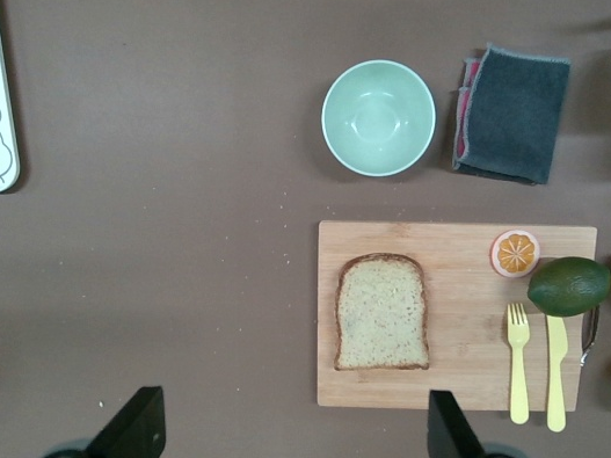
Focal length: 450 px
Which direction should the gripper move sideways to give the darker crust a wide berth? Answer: left
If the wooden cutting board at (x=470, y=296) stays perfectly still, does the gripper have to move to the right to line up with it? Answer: yes
